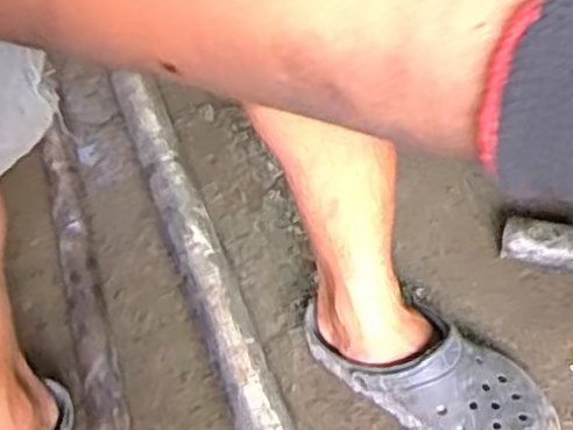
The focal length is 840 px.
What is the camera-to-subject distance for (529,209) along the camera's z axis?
878 millimetres

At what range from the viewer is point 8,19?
0.172 meters

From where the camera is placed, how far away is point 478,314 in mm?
810

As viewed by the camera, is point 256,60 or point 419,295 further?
point 419,295

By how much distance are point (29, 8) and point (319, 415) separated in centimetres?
63.7

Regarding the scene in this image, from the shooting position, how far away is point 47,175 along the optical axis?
994 millimetres

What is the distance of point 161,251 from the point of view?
3.120ft

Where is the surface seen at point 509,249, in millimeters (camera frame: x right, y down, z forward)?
(226, 35, 830)

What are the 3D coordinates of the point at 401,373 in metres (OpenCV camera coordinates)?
(0.095, 0.130, 0.675)

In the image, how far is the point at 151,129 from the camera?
1000mm

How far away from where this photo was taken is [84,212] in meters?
0.970

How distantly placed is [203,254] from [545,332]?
0.343m

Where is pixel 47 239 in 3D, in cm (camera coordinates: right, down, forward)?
(-26.5, 3.0, 97.6)

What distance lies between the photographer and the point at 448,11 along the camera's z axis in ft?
0.429

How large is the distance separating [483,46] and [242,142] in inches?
35.12

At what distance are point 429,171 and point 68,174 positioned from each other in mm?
414

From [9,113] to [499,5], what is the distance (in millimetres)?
415

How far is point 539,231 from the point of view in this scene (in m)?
0.822

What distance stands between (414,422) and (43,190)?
54.0 centimetres
